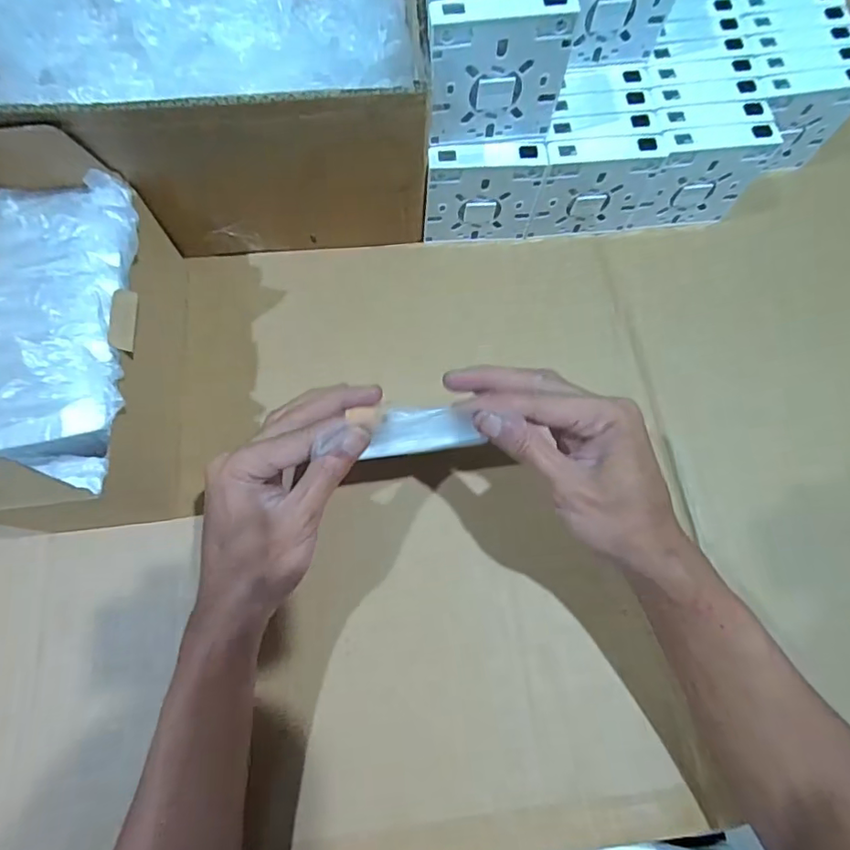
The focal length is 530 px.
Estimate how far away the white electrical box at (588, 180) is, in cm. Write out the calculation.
Endpoints: (525, 235), (663, 136)
Actual size ≈ 13.4 cm
Size in the image = √((663 - 525)² + (235 - 136)²) = 170 px
Distance from the camera = focal length · actual size / size in the image = 530 · 13.4 / 170 = 41.8 cm
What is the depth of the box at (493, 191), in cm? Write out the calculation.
Endpoints: (426, 191), (541, 191)
Actual size ≈ 9.1 cm
Size in the image = 541 - 426 = 115 px
Distance from the camera = focal length · actual size / size in the image = 530 · 9.1 / 115 = 41.9 cm
